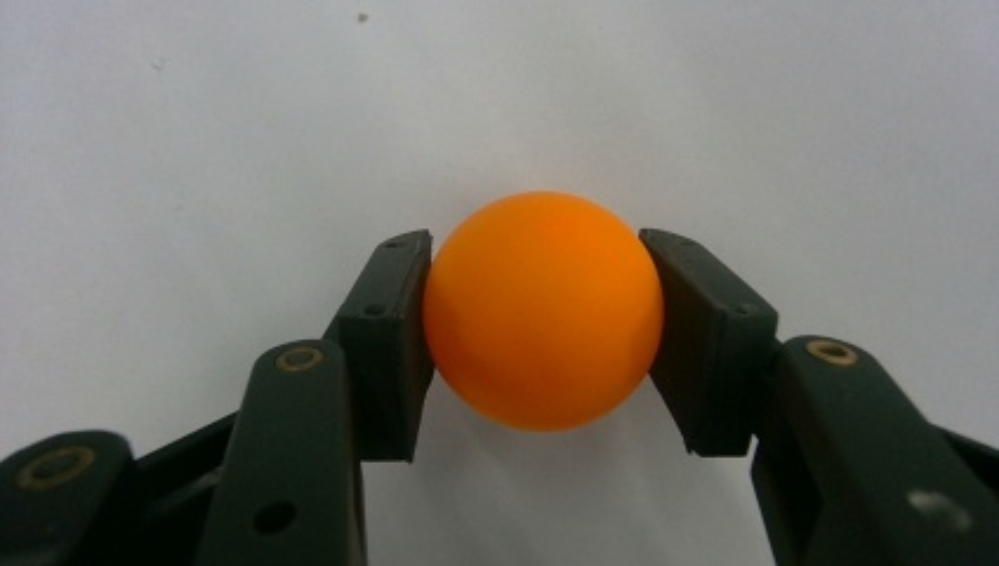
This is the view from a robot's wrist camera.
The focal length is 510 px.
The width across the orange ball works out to 4.0 cm.
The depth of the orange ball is 8.0 cm.
